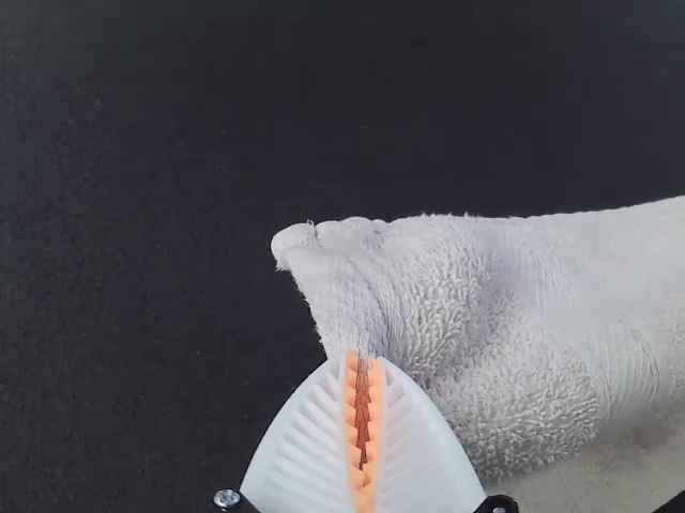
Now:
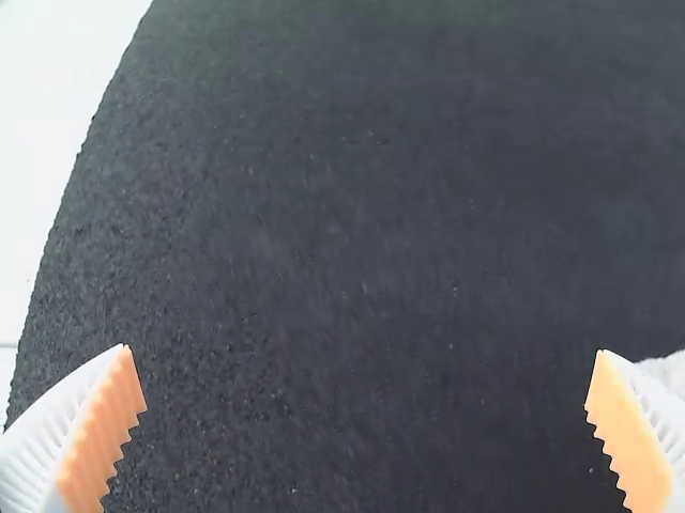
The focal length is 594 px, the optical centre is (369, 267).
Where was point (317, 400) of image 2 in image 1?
[80, 464]
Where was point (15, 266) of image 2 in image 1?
out of view
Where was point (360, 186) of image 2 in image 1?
[85, 174]
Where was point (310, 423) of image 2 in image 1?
[82, 492]
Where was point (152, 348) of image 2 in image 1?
out of view
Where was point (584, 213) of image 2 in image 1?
[366, 133]
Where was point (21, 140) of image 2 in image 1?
out of view
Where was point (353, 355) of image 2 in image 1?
[102, 402]
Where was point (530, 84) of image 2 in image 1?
out of view
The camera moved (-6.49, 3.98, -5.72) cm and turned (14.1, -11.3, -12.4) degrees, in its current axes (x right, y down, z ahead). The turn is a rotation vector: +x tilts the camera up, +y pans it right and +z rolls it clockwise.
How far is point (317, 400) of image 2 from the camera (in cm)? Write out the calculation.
In image 1: (80, 464)
Lens distortion: too large to triangulate
Depth ≈ 23.0 cm
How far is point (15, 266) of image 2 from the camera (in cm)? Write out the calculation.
In image 1: out of view, so can't triangulate
Depth ≈ 26.8 cm
